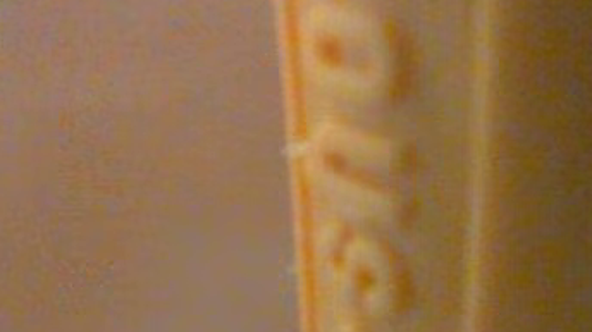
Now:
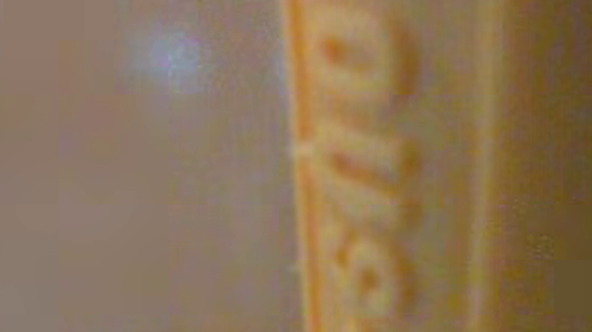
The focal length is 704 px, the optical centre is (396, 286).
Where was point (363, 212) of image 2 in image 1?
moved
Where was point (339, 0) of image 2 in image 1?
moved
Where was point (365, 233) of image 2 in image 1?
moved
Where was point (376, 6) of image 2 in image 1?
moved
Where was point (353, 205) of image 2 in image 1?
moved
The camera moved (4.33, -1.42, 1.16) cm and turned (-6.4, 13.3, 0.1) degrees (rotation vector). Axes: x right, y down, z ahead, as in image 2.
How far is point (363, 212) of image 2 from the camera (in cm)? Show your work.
Match in image 1: it moved, so can't triangulate
Depth ≈ 5.5 cm
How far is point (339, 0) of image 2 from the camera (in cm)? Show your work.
Match in image 1: it moved, so can't triangulate
Depth ≈ 4.9 cm
